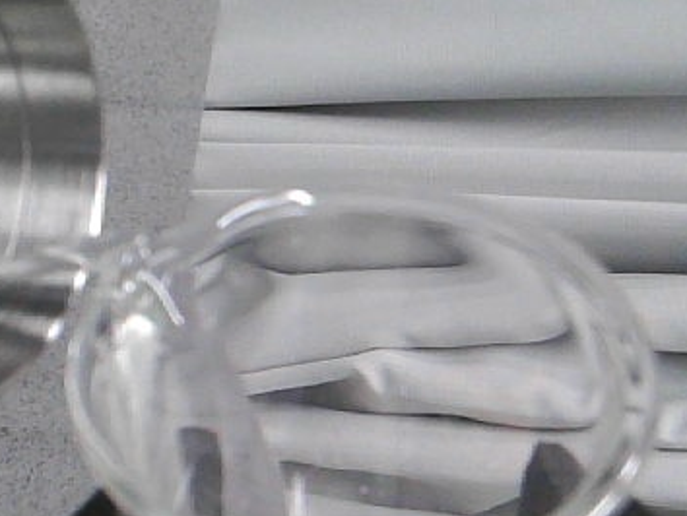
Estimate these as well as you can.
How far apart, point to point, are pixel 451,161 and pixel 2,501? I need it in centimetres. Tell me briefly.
The vector from pixel 451,161 to pixel 2,501 has a length of 30.3 cm.
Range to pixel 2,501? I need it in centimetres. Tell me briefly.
In camera coordinates, pixel 2,501 has a depth of 43.5 cm.
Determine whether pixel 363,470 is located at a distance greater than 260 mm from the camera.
no
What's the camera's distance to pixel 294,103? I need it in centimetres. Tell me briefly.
The depth of pixel 294,103 is 61.9 cm.
